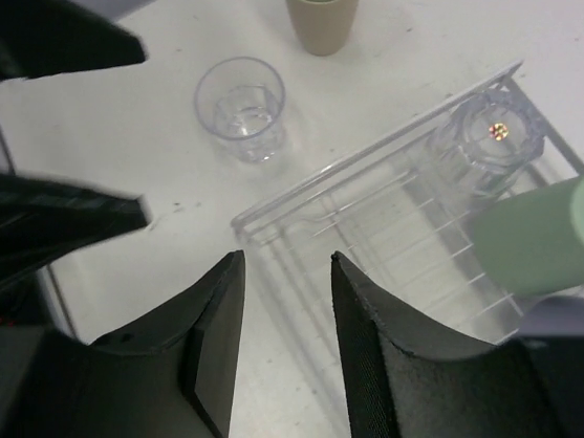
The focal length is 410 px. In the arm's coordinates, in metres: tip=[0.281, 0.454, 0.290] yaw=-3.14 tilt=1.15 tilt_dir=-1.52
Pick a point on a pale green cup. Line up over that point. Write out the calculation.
Pale green cup: at (545, 239)
Where the gripper would land: (313, 283)
Offset right in the picture ≈ 0.159 m
Offset up in the picture ≈ 0.021 m
Picture right, in the arm's axes = (cos(yaw), sin(yaw)) = (cos(-3.14), sin(-3.14)) = (-1.000, -0.002)
Picture up, in the arm's axes = (-sin(yaw), cos(yaw)) = (0.002, -1.000)
Move = offset right * picture right + offset up * picture up = 0.159 * (-1.000, -0.002) + 0.021 * (0.002, -1.000) = (-0.159, -0.021) m
Target = tip + move = (0.281, 0.454) + (-0.159, -0.021) = (0.122, 0.433) m
Distance to move = sqrt((-0.159)^2 + (-0.021)^2) = 0.160 m
Lined up already (within 0.02 m)? 0.160 >= 0.02, so no
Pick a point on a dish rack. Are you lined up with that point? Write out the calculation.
Dish rack: at (368, 207)
Where the gripper would land: (313, 283)
Offset right in the picture ≈ 0.057 m
Offset up in the picture ≈ 0.077 m
Picture right, in the arm's axes = (cos(yaw), sin(yaw)) = (cos(-3.14), sin(-3.14)) = (-1.000, -0.002)
Picture up, in the arm's axes = (-sin(yaw), cos(yaw)) = (0.002, -1.000)
Move = offset right * picture right + offset up * picture up = 0.057 * (-1.000, -0.002) + 0.077 * (0.002, -1.000) = (-0.057, -0.077) m
Target = tip + move = (0.281, 0.454) + (-0.057, -0.077) = (0.224, 0.377) m
Distance to move = sqrt((-0.057)^2 + (-0.077)^2) = 0.096 m
Lined up (within 0.02 m)? 0.096 >= 0.02, so no
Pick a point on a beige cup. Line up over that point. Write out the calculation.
Beige cup: at (321, 23)
Where the gripper would land: (313, 283)
Offset right in the picture ≈ 0.012 m
Offset up in the picture ≈ 0.246 m
Picture right, in the arm's axes = (cos(yaw), sin(yaw)) = (cos(-3.14), sin(-3.14)) = (-1.000, -0.002)
Picture up, in the arm's axes = (-sin(yaw), cos(yaw)) = (0.002, -1.000)
Move = offset right * picture right + offset up * picture up = 0.012 * (-1.000, -0.002) + 0.246 * (0.002, -1.000) = (-0.012, -0.246) m
Target = tip + move = (0.281, 0.454) + (-0.012, -0.246) = (0.269, 0.208) m
Distance to move = sqrt((-0.012)^2 + (-0.246)^2) = 0.246 m
Lined up already (within 0.02 m)? 0.246 >= 0.02, so no
